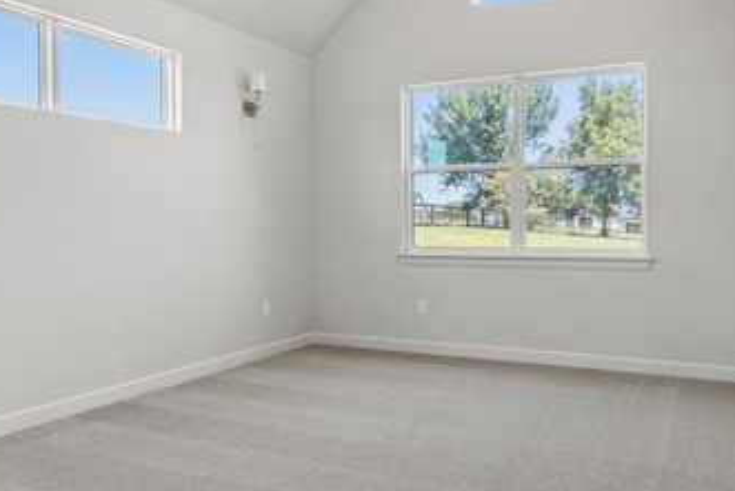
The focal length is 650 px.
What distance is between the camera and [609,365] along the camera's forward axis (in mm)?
4616

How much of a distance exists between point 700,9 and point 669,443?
2943 millimetres

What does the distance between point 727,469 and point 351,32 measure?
4452 millimetres

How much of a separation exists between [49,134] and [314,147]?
8.12 ft

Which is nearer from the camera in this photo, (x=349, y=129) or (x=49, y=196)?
(x=49, y=196)

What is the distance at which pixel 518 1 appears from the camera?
494 cm

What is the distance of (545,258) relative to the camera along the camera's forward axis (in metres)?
4.87

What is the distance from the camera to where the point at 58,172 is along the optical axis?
12.8 ft

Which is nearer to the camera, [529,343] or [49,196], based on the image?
[49,196]

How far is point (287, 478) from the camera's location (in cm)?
289

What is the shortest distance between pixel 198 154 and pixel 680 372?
3.78m

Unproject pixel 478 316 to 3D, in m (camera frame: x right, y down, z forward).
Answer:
(0.92, 0.57, 5.16)

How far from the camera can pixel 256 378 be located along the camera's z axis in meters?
4.70

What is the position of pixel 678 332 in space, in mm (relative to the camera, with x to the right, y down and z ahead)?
(2213, 612, 4382)

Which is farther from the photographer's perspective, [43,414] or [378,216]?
[378,216]

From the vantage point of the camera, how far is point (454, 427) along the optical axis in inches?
138

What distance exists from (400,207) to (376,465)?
286 cm

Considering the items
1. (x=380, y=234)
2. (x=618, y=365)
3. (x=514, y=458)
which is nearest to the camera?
(x=514, y=458)

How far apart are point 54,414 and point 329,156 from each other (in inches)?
118

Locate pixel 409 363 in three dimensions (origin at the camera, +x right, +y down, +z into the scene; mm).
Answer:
(354, 922, 5079)

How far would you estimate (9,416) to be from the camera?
3.67 meters

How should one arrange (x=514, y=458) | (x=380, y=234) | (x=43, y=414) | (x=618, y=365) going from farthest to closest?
(x=380, y=234) > (x=618, y=365) > (x=43, y=414) > (x=514, y=458)

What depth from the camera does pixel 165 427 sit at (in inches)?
144
